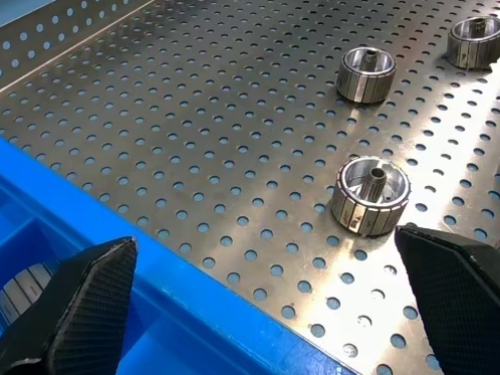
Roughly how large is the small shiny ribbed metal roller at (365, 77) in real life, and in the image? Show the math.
Actual span ≈ 4.3 cm
Endpoints: (361, 102), (371, 47)
Apparent span = sqrt((371 - 361)^2 + (102 - 47)^2) = 56 px
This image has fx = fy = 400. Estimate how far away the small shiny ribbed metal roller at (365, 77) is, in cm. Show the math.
Distance = focal length * actual span / apparent span = 400 * 4.3 / 56 = 30.7 cm
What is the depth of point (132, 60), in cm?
33.6
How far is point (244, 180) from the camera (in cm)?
25.2
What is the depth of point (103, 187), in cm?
25.2
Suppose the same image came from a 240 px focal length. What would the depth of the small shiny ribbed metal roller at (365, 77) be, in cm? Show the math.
Distance = focal length * actual span / apparent span = 240 * 4.3 / 56 = 18.4 cm
